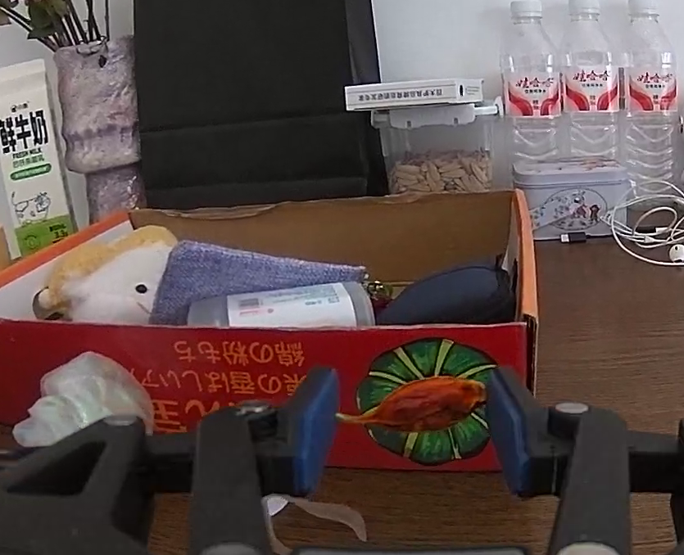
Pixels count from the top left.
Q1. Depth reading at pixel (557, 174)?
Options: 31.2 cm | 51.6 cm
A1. 51.6 cm

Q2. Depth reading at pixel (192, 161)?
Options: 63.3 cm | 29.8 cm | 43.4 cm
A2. 63.3 cm

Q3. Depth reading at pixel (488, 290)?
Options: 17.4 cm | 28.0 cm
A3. 28.0 cm

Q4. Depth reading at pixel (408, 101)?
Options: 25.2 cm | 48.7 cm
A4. 48.7 cm

